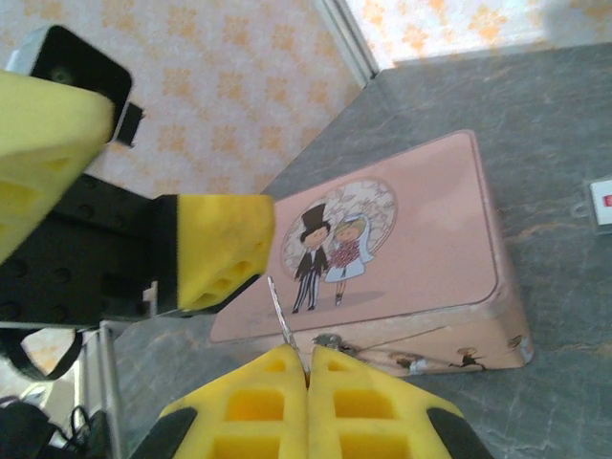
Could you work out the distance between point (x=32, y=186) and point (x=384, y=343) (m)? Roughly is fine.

0.22 meters

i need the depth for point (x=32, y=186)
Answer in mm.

92 millimeters

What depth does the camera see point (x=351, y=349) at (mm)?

270 millimeters

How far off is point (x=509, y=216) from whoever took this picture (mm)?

340 millimeters

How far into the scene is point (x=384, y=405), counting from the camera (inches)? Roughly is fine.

3 inches

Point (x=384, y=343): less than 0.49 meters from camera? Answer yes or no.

yes

